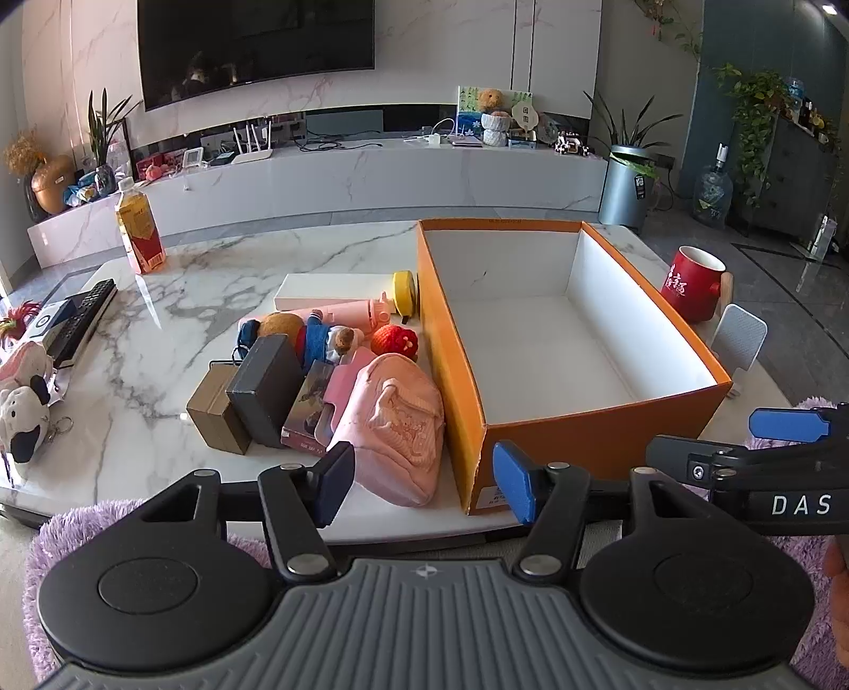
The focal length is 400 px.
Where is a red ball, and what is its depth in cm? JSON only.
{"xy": [396, 340], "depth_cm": 38.3}
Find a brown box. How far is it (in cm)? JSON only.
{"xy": [215, 414], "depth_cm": 28.7}
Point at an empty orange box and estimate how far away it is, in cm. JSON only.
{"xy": [457, 351], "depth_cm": 27.2}
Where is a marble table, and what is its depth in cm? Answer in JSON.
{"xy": [159, 340], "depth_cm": 44.5}
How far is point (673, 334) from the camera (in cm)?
31.3
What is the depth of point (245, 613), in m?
0.045
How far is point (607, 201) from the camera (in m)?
1.736
